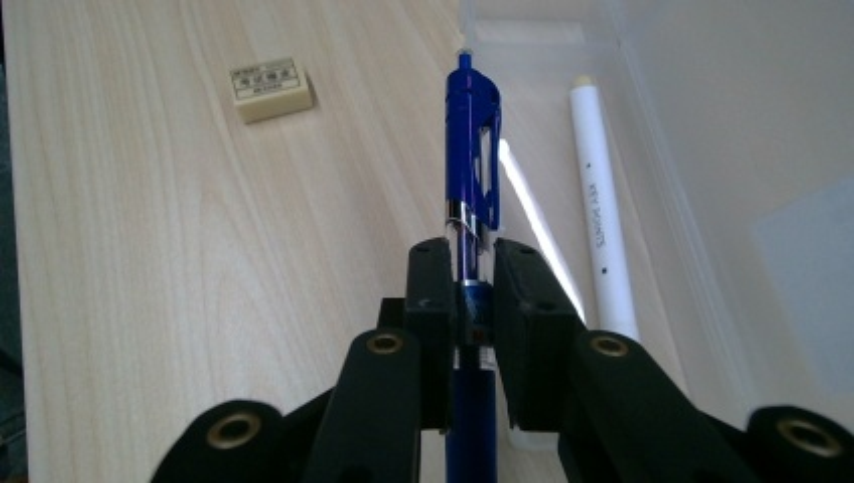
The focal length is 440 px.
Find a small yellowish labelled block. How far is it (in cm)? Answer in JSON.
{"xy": [270, 93], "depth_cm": 18.6}
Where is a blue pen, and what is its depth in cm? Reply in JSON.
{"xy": [472, 101], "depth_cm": 11.1}
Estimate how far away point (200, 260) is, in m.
0.166
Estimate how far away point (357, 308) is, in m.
0.162
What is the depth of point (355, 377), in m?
0.059
